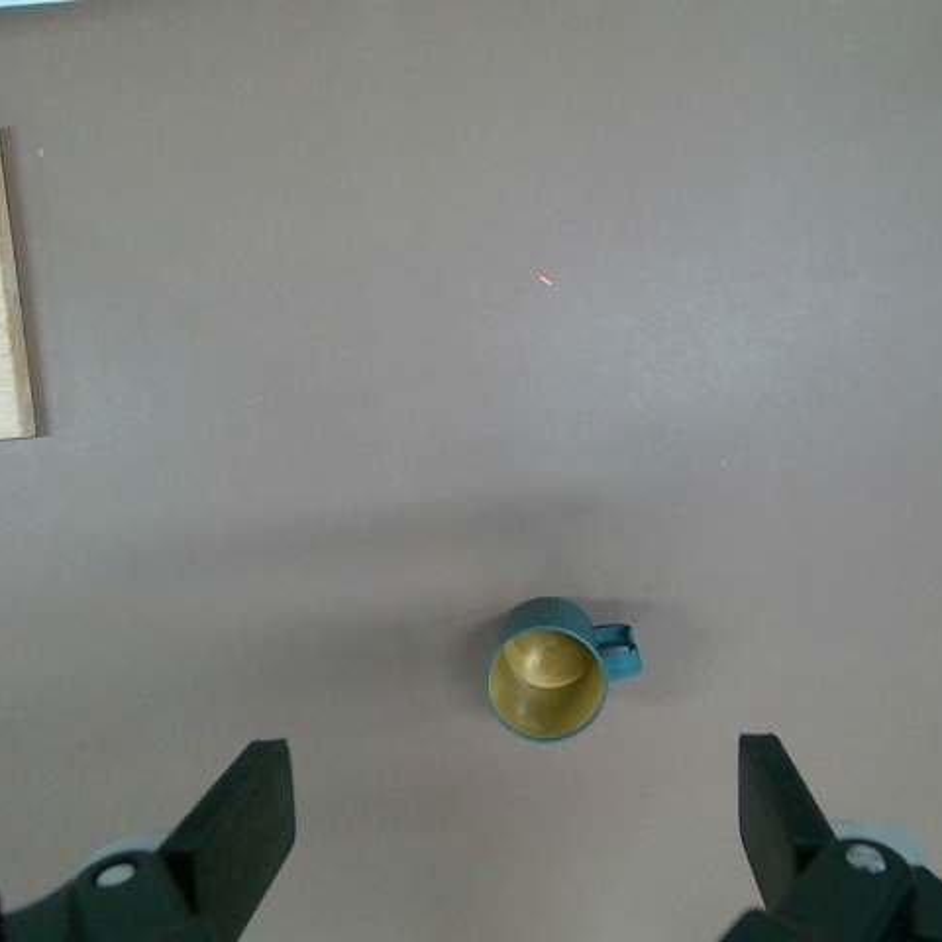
the small handle left/right of gripper:
right
end effector tip to the cup distance:
0.45 m
end effector approach distance the small handle:
0.40 m
